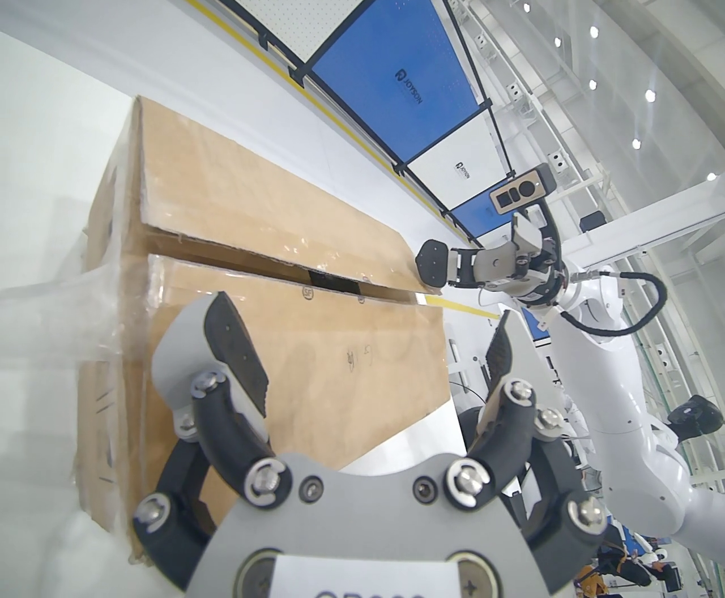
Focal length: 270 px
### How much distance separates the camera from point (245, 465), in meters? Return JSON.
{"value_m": 0.067}

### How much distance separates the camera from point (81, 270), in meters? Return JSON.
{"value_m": 0.225}

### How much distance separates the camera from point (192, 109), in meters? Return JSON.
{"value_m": 1.181}

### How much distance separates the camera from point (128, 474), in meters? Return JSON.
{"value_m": 0.101}

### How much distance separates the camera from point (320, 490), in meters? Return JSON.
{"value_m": 0.060}

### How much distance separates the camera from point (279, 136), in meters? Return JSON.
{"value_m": 1.609}

